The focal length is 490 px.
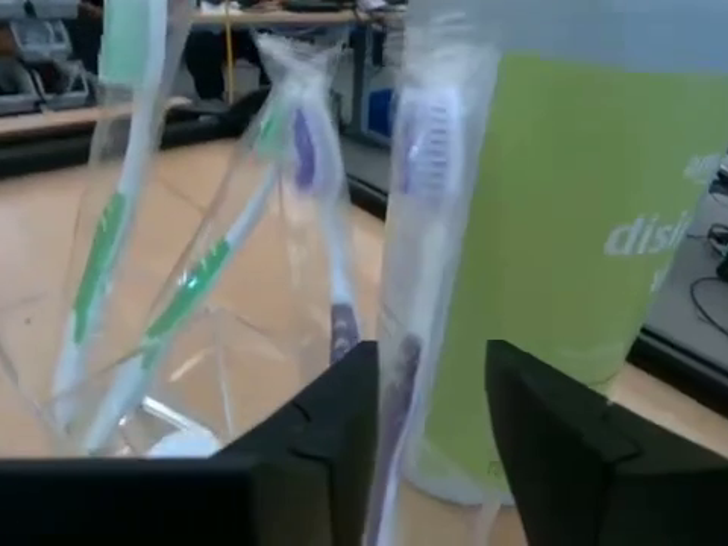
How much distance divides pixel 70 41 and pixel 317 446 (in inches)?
84.54

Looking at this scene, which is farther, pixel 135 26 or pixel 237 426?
pixel 237 426

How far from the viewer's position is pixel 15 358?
267 millimetres

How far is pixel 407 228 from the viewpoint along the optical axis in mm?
132

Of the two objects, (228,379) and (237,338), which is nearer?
(228,379)

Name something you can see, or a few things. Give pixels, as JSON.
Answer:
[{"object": "wrapped purple toothbrush", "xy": [405, 328]}]

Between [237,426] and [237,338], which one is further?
[237,338]

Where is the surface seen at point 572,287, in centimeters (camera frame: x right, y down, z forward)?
(6.2, 0.4, 14.4)

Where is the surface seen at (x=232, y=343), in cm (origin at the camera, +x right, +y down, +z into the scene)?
(-7.6, 4.1, 28.8)

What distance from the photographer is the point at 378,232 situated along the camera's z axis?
41.1 cm

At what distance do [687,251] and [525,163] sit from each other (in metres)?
2.523

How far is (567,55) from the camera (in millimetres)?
113

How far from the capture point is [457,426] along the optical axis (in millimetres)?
183

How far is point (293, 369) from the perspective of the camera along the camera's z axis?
274 mm

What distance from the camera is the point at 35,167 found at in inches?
17.81

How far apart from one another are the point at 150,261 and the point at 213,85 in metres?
2.379

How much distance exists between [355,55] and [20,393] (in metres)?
3.106

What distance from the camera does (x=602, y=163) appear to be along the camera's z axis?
0.123 metres
